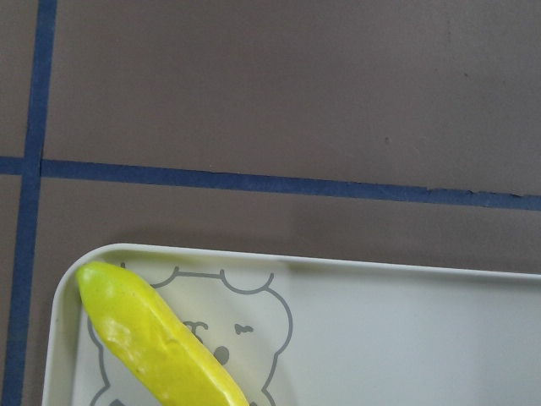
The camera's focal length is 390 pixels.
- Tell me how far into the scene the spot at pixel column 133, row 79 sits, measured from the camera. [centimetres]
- Roughly 22.7 centimetres.
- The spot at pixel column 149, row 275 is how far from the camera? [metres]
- Estimated at 0.221 metres.
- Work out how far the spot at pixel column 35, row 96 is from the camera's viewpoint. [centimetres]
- About 21.9 centimetres from the camera.
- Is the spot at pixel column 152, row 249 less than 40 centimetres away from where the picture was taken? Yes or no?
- Yes
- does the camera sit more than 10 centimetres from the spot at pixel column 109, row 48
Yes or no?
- Yes
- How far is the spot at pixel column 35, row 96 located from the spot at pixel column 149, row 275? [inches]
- My estimate is 4.7 inches.
